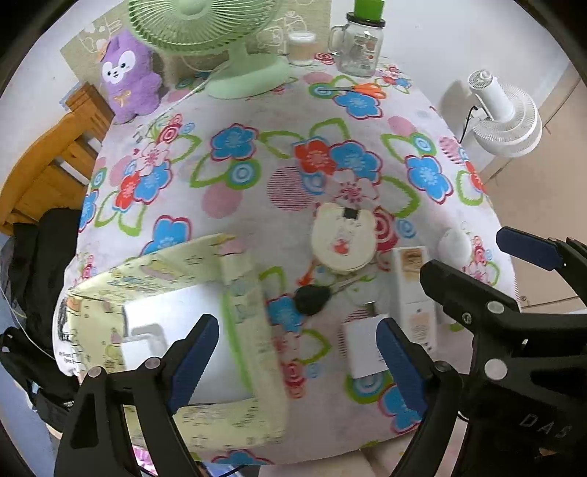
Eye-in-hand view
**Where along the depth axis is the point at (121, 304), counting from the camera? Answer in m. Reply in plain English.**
The camera is 0.212 meters from the point at (121, 304).

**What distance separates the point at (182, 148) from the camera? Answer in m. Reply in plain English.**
0.291 meters from the camera.

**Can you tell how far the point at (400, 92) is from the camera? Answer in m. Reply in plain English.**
Somewhere near 0.325 meters.

